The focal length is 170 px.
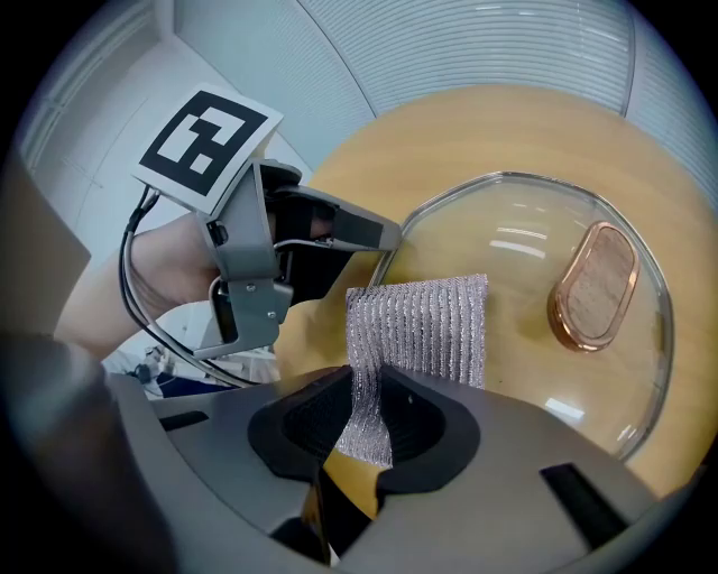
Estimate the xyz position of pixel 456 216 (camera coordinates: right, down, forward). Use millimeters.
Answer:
(95, -71, 158)

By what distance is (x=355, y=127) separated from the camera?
31.23 inches

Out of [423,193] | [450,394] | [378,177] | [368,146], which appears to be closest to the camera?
[450,394]

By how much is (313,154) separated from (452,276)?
1.658m

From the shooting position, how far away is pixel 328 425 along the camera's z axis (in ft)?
0.245

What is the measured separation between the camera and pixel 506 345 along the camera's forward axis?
0.333 feet

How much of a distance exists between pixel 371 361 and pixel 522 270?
14.2 centimetres

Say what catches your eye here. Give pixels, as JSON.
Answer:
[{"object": "handle", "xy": [592, 285]}, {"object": "grey mesh scrubbing cloth", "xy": [421, 325]}]

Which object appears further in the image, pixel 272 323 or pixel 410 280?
pixel 410 280

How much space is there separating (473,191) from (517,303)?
130 mm

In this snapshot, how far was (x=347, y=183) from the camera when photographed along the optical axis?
0.939 feet

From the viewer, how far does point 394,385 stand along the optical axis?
0.282 feet

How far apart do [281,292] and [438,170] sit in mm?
240

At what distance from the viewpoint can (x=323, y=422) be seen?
71mm

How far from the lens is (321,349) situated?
180mm

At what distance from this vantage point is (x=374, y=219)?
4.84 inches

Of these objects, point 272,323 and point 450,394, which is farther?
point 272,323

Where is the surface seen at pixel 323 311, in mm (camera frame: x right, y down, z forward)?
(-50, 32, 198)
